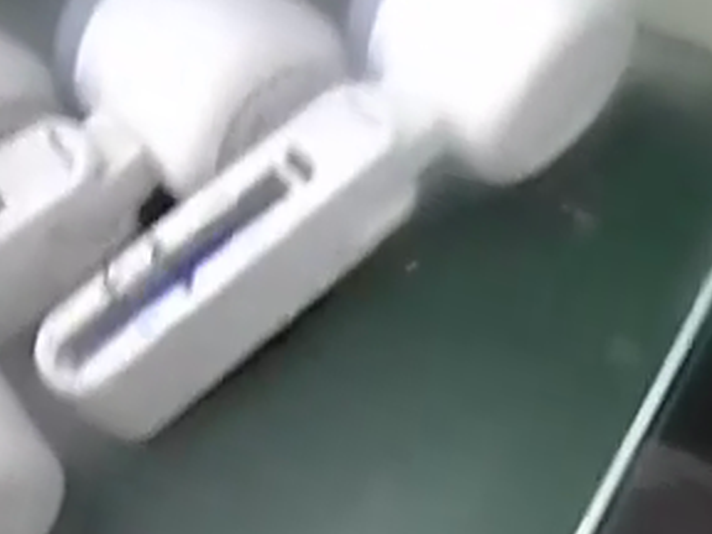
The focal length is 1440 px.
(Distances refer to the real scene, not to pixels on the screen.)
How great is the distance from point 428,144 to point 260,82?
4.4cm

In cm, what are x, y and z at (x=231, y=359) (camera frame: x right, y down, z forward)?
(-3.0, 2.3, 35.2)

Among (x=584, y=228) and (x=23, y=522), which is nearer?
(x=23, y=522)

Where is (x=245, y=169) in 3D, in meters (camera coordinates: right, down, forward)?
(-0.026, -0.023, 0.349)

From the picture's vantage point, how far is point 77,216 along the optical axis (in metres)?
0.361

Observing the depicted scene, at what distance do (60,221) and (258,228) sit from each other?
52 mm

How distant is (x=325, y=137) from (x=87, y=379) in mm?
81

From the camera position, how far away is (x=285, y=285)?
1.153 feet

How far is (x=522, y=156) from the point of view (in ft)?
1.197

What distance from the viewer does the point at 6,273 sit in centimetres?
35.8

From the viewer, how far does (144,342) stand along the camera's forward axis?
0.331 meters

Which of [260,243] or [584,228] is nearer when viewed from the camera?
[260,243]

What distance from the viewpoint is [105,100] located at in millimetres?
366

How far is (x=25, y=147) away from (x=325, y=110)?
0.238 feet

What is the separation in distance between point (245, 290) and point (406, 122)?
0.187 ft

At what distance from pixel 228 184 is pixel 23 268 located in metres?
0.057

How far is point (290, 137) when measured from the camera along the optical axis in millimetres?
350

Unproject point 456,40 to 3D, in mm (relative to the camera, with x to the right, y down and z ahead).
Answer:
(24, -55, 352)

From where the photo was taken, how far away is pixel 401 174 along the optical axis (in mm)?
366

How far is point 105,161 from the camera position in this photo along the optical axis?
355 millimetres
